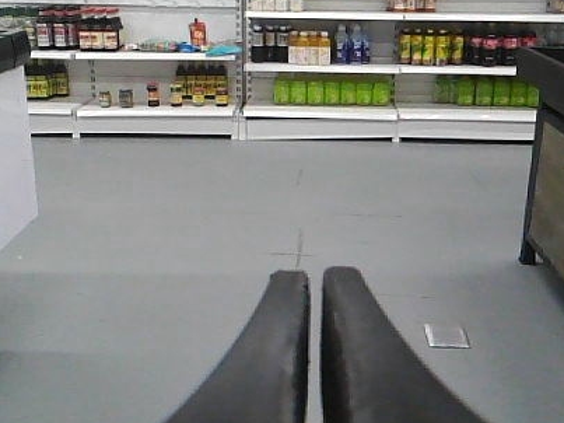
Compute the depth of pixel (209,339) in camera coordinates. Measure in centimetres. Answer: About 196.0cm.
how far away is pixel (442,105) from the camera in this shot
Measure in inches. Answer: Looks like 158.8in.
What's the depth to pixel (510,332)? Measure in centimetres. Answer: Roughly 199.8cm.
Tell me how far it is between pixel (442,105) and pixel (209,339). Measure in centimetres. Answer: It's about 256.3cm.
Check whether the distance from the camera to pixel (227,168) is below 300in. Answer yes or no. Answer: yes
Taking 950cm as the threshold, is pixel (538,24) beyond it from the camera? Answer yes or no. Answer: no
